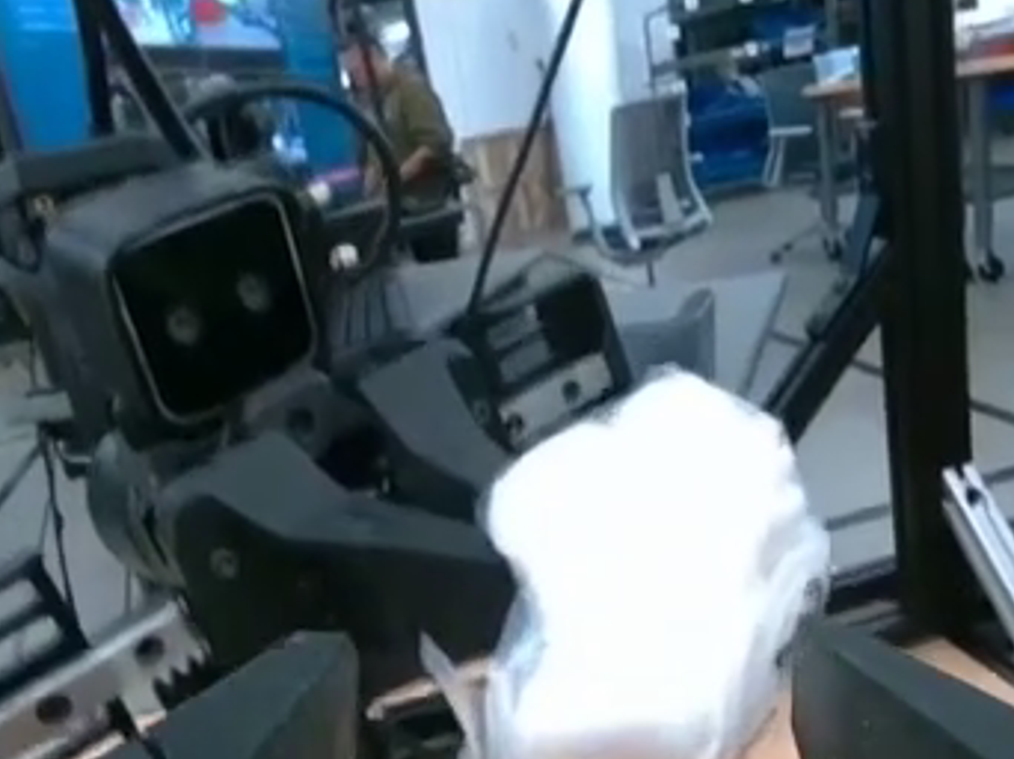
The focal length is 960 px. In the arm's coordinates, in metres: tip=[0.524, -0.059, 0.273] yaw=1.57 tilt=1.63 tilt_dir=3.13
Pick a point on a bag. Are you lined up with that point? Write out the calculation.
Bag: at (653, 618)
Where the gripper would land if it went straight down: (591, 741)
Gap right in the picture ≈ 0.011 m
Gap up in the picture ≈ 0.011 m
Picture right, in the arm's axes = (cos(yaw), sin(yaw)) = (cos(1.57), sin(1.57)) = (0.001, 1.000)
Picture up, in the arm's axes = (-sin(yaw), cos(yaw)) = (-1.000, 0.001)
Move = gap right × picture right + gap up × picture up = 0.011 × (0.001, 1.000) + 0.011 × (-1.000, 0.001) = (-0.011, 0.011) m
Target = tip + move = (0.524, -0.059) + (-0.011, 0.011) = (0.513, -0.048) m
Length of the move = √((-0.011)² + 0.011²) = 0.016 m
Lined up (within 0.02 m)? 0.016 < 0.02, so yes
